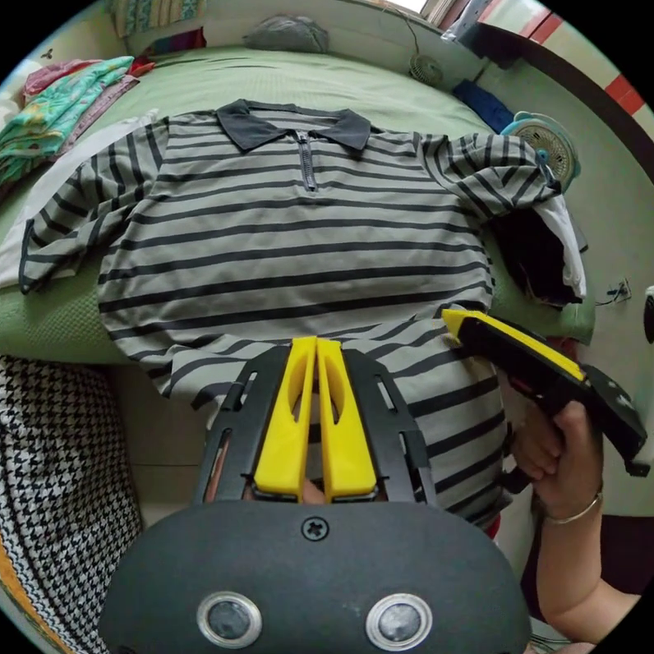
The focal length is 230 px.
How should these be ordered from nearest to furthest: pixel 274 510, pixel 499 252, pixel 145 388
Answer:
pixel 274 510, pixel 499 252, pixel 145 388

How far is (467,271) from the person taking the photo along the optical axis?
316 millimetres

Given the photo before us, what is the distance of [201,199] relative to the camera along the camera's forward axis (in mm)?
249

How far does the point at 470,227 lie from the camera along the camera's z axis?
13.12 inches

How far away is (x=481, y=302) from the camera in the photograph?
11.62 inches

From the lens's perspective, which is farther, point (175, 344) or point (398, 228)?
point (398, 228)

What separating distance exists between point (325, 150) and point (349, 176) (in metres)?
0.061

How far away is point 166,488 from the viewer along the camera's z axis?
46.6cm

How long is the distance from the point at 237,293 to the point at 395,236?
215 mm

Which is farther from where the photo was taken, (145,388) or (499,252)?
(145,388)

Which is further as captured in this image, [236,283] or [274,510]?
[236,283]

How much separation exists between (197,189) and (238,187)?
0.057 m

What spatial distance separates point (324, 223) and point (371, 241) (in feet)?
0.207

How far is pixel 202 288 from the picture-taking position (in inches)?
9.15

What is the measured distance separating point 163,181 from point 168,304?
0.185 m

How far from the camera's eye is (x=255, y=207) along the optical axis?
261 mm

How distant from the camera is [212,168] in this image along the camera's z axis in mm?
261

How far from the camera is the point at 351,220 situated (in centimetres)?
28.5

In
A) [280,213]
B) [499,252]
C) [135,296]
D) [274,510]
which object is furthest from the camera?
[499,252]

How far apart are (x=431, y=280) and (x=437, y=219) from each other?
108 mm

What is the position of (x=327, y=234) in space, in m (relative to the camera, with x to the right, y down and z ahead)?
(0.001, -0.114, 0.273)

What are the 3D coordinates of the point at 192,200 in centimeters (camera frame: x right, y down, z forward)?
(-17.1, -17.0, 24.7)

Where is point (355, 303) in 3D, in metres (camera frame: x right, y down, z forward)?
(0.034, -0.029, 0.278)
